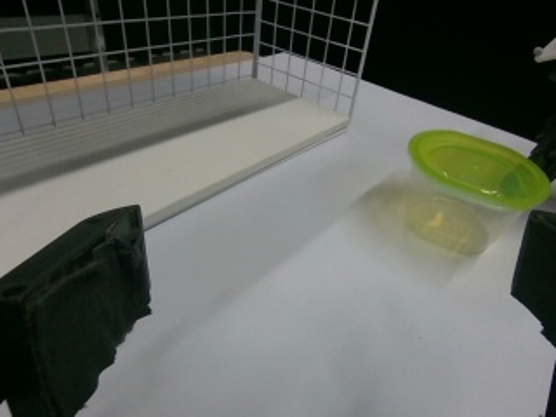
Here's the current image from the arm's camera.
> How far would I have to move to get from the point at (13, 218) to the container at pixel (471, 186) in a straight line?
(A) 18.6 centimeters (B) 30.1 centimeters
B
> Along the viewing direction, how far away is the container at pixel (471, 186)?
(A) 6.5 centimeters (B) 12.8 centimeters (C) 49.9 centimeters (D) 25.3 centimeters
D
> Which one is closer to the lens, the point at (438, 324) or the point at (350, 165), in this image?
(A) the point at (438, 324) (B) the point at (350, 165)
A
